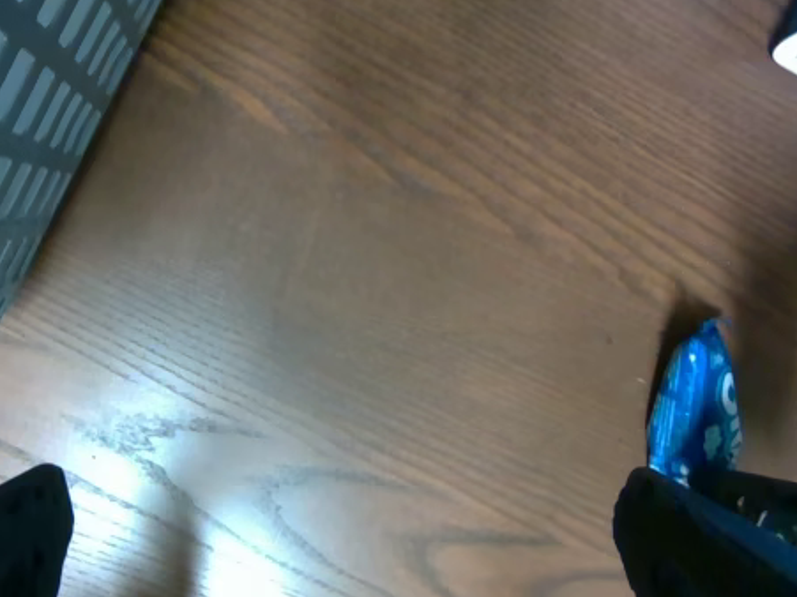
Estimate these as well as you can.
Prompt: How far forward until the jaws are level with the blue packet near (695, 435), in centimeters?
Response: Around 23 cm forward.

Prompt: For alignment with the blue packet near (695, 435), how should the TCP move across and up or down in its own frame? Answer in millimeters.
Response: It's 240 mm to the right and 181 mm down in the gripper's frame.

